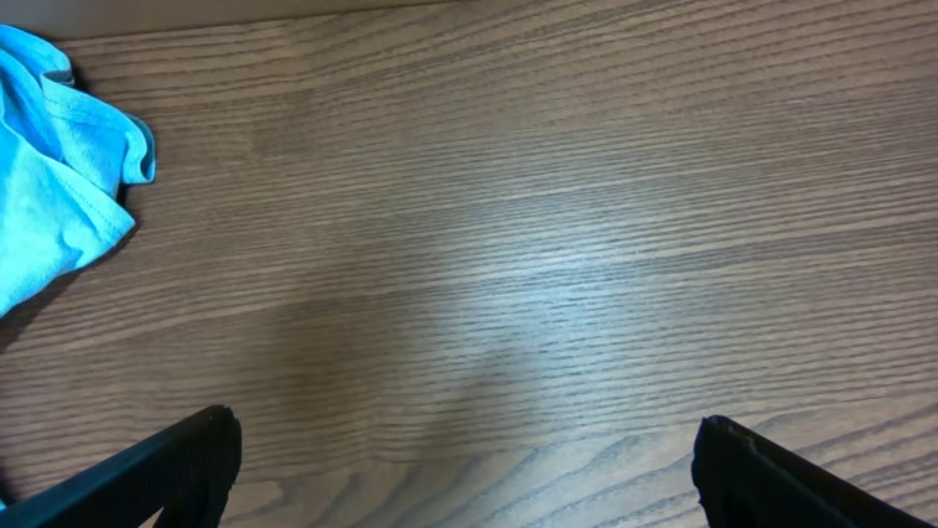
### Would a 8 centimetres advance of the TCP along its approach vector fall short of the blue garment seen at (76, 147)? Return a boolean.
True

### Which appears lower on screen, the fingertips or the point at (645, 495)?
In the frame, the point at (645, 495) appears lower than the fingertips.

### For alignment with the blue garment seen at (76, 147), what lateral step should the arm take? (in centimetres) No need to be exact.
It's 19 centimetres to the left.

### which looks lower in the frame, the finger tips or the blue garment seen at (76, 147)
In the frame, the finger tips appear lower than the blue garment seen at (76, 147).

